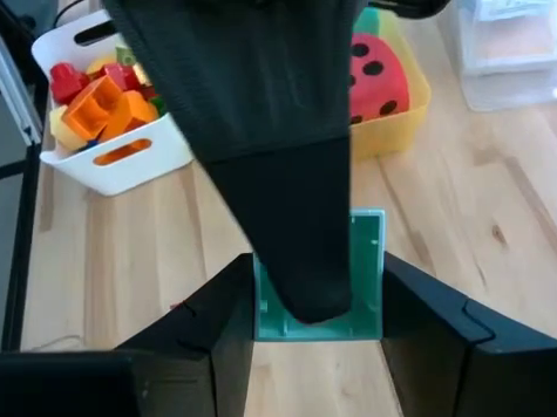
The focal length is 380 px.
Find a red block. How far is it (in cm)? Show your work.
Location: (378, 89)
Opposite edges: (379, 39), (379, 116)
Size in the image = 116 - 39 = 77 px
True size ~ 6.9 cm
Depth = focal length * true size / size in the image = 380 * 6.9 / 77 = 34.1 cm
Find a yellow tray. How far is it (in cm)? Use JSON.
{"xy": [384, 135], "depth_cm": 34.5}
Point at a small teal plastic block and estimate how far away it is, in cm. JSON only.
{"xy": [358, 326], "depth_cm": 9.4}
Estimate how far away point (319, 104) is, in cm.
6.7
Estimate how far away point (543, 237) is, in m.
0.32
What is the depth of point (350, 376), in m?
0.30
